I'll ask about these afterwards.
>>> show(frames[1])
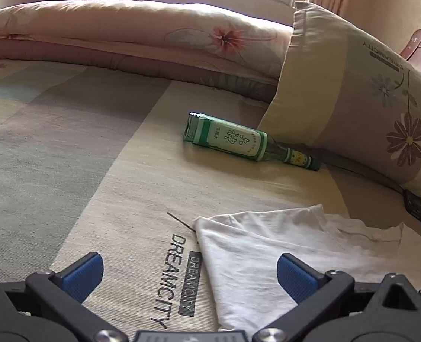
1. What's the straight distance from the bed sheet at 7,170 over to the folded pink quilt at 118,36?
19.0 in.
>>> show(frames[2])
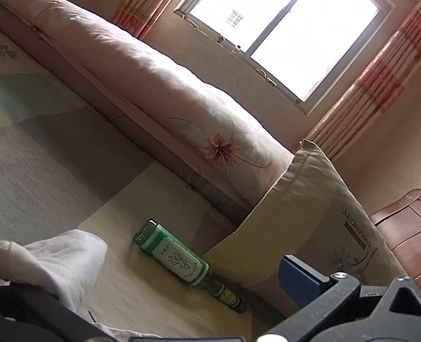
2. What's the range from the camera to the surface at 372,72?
79.4 in.
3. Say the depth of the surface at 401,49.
75.5 in.
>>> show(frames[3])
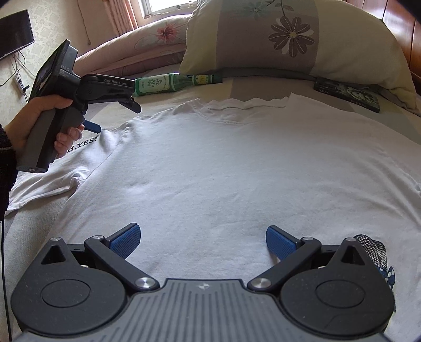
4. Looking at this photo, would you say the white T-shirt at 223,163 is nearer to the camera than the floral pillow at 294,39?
Yep.
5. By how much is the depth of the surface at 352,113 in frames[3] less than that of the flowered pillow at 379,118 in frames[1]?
7.5 in.
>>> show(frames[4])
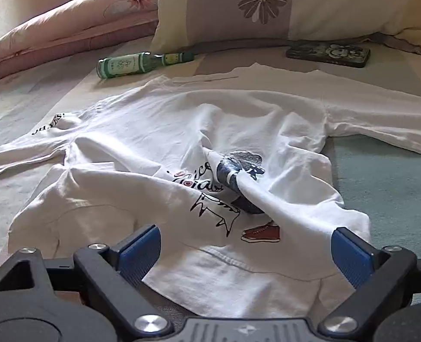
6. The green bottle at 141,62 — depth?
27.4 in.
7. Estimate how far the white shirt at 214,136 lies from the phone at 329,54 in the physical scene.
12.0 in.
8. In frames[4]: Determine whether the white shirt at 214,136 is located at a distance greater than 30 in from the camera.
Nope.
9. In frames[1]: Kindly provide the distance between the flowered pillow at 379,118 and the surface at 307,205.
9.4 in.
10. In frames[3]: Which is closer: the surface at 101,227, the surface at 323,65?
The surface at 101,227.
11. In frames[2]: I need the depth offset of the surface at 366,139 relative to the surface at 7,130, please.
71.4 in.
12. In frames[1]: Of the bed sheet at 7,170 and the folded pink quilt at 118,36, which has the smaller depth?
The bed sheet.
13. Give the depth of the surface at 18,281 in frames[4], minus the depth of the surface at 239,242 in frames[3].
-3.0 in.
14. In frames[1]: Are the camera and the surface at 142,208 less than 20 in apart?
Yep.
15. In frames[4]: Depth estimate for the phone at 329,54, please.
21.7 in.
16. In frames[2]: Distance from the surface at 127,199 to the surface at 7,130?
10.4 in.
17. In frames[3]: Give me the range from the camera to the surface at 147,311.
1.7 in.
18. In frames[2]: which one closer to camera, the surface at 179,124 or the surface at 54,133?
The surface at 54,133.
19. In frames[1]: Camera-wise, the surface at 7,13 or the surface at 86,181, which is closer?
The surface at 86,181.
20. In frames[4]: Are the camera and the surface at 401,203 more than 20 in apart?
Nope.
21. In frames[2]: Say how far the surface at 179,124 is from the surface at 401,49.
90.4 in.
